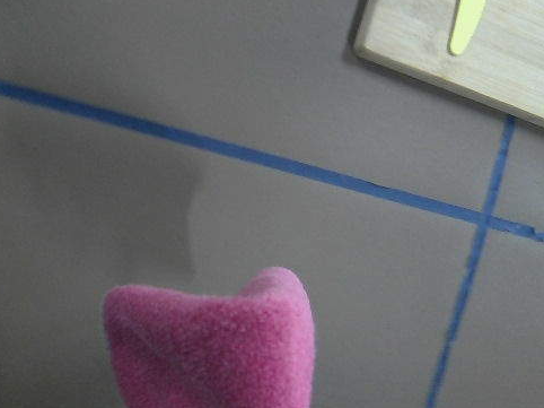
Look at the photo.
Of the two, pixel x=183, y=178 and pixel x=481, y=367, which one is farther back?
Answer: pixel x=481, y=367
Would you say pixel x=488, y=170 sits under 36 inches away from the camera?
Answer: Yes
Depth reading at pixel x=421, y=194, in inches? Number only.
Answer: 16.4
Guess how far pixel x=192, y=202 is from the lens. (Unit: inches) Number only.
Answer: 14.6
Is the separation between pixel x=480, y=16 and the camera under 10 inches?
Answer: No
